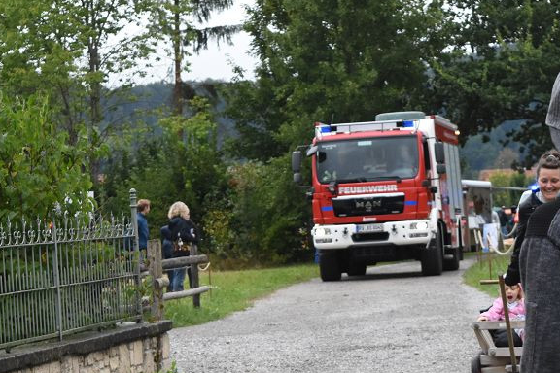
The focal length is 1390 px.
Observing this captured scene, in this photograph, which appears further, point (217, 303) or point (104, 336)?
point (217, 303)

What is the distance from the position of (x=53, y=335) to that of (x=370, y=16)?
1376 inches

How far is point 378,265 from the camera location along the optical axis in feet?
131

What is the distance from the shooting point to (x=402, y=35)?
151ft

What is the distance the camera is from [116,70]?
48.3 metres

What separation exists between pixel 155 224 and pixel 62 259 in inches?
1087

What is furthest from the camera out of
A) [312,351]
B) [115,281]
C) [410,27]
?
[410,27]

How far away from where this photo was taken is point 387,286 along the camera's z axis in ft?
87.5

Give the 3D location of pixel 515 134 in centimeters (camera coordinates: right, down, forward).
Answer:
(793, -175, 4732)

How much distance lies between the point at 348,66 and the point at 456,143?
9673mm

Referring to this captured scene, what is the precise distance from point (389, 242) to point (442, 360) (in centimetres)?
1482

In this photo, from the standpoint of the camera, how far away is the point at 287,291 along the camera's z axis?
26604 mm

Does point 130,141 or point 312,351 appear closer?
point 312,351

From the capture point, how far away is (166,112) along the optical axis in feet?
168

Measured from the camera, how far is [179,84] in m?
53.8

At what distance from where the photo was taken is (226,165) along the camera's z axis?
39.8m

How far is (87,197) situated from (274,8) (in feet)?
139

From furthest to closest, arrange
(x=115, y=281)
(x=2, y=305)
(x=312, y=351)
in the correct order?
(x=312, y=351)
(x=115, y=281)
(x=2, y=305)

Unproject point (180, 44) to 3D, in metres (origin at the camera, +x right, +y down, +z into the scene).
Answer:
(-3.59, -5.13, 50.09)

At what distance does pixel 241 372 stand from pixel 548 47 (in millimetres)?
31062

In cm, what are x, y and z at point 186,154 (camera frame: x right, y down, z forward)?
(-260, -88, 3852)

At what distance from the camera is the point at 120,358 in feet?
39.6

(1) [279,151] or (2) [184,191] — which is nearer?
(2) [184,191]
